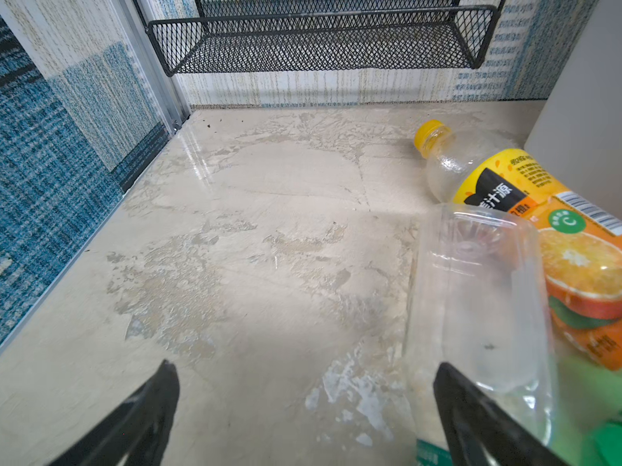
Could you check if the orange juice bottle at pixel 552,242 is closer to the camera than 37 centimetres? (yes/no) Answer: yes
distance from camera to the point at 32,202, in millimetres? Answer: In this image, the depth of the point at 32,202 is roughly 253 millimetres.
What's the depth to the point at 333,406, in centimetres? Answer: The distance between the lens and the point at 333,406 is 15 centimetres.
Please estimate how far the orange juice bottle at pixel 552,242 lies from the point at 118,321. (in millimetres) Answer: From the orange juice bottle at pixel 552,242 to the point at 118,321 it is 291 millimetres.
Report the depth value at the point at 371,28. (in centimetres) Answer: The distance from the camera to the point at 371,28 is 31 centimetres.
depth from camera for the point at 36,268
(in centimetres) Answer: The distance between the lens and the point at 36,268 is 26 centimetres.
